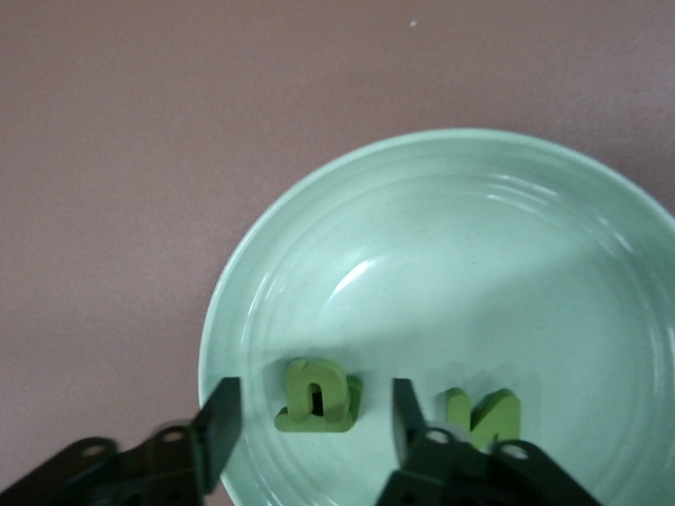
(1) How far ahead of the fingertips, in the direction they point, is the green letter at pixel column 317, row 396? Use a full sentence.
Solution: Only counting the approach direction, the green letter at pixel column 317, row 396 is forward of the fingertip plane by 0.3 in.
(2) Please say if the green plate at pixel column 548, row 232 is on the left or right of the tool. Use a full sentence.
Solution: Horizontally, the green plate at pixel column 548, row 232 is offset from the gripper to the right.
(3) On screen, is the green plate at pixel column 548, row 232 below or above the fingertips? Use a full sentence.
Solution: In the shot, the green plate at pixel column 548, row 232 is above the fingertips.
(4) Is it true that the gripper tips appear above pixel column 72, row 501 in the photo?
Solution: Yes.
